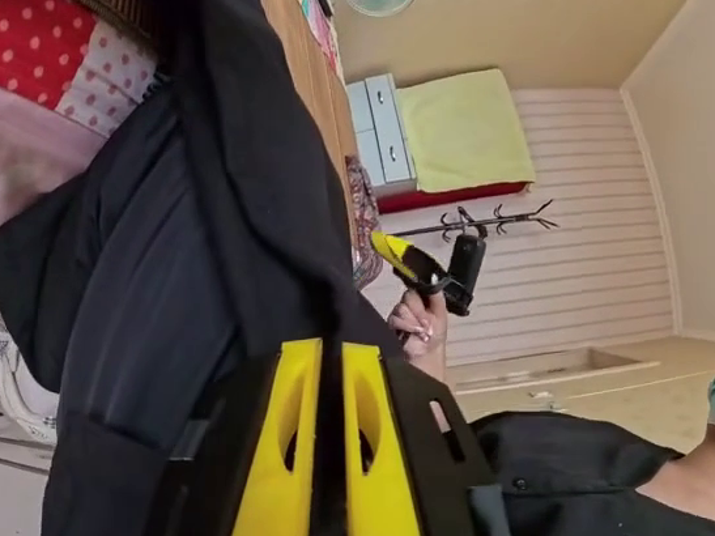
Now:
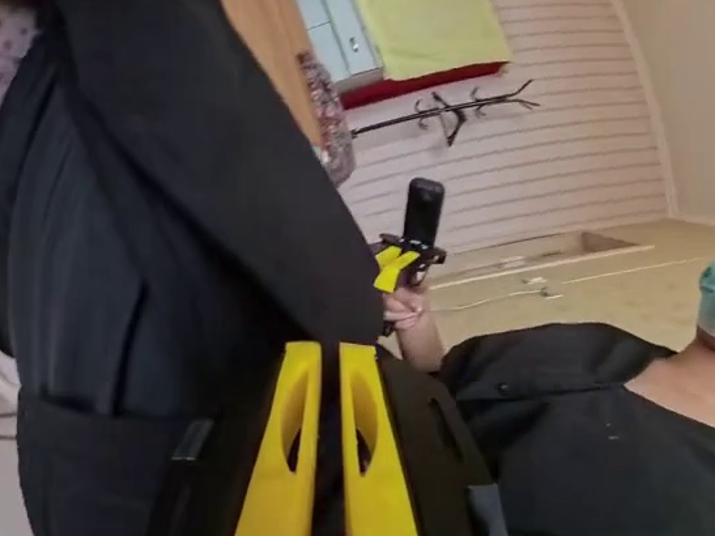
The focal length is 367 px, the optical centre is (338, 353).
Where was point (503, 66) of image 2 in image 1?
[527, 185]
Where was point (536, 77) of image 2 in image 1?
[556, 197]
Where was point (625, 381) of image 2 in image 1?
[636, 485]
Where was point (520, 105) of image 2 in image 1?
[539, 224]
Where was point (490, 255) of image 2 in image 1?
[499, 368]
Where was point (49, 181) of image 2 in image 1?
[157, 220]
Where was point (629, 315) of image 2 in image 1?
[636, 425]
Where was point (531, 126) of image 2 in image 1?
[547, 244]
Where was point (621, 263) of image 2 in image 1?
[627, 379]
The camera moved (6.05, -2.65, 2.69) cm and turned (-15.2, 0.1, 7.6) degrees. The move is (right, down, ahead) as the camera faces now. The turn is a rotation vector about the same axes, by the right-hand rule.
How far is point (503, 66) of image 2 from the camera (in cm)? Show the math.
Match in image 1: (527, 185)
Lens distortion: too large to triangulate
Depth ≈ 264.0 cm
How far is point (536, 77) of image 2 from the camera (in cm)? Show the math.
Match in image 1: (556, 197)
Lens distortion: too large to triangulate
Depth ≈ 274.0 cm
